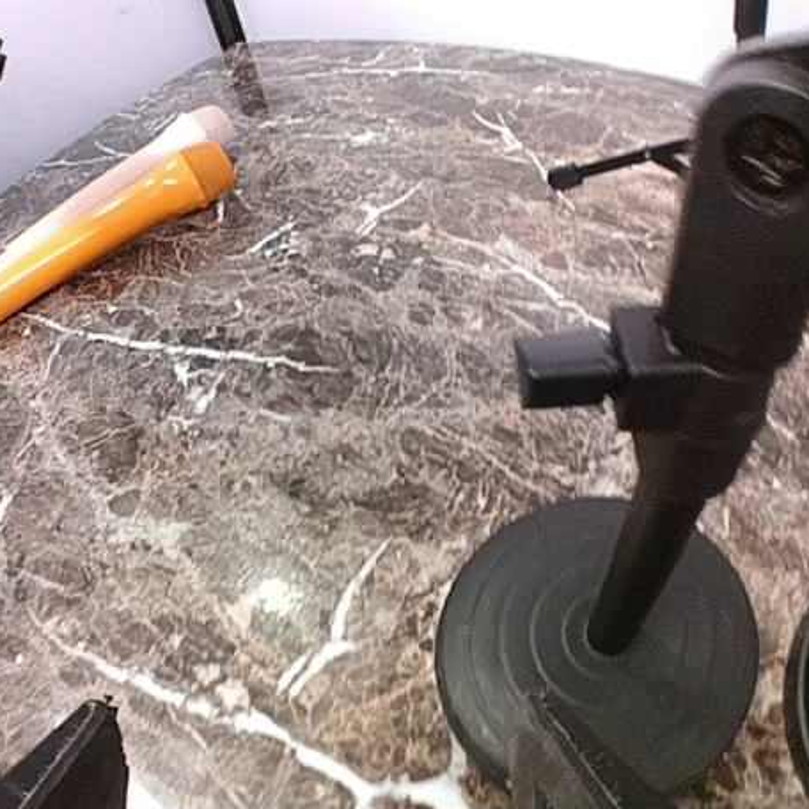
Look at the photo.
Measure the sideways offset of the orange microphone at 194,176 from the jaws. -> Probably 9 cm to the left.
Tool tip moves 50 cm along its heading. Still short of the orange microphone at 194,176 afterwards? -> no
